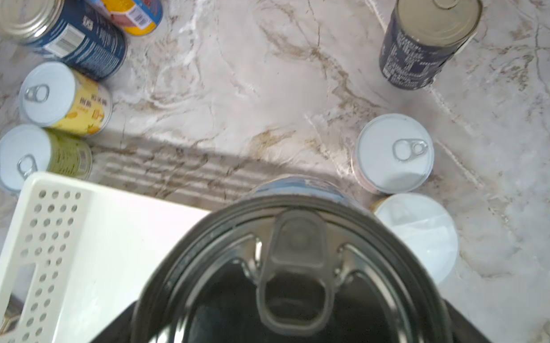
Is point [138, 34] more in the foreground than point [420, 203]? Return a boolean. False
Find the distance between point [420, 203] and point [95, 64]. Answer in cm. 41.5 cm
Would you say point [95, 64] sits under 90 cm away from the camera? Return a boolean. True
